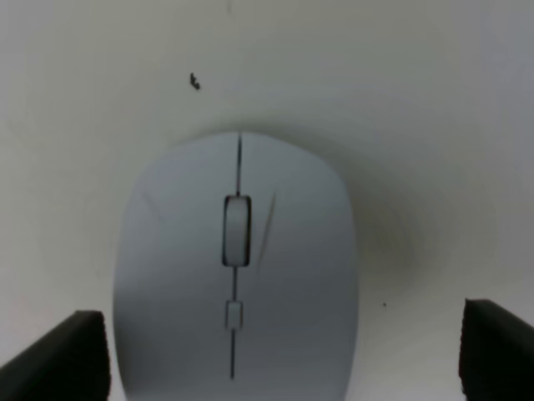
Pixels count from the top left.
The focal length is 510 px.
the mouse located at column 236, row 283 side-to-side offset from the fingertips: 1.0 centimetres to the left
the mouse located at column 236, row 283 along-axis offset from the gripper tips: 0.6 centimetres
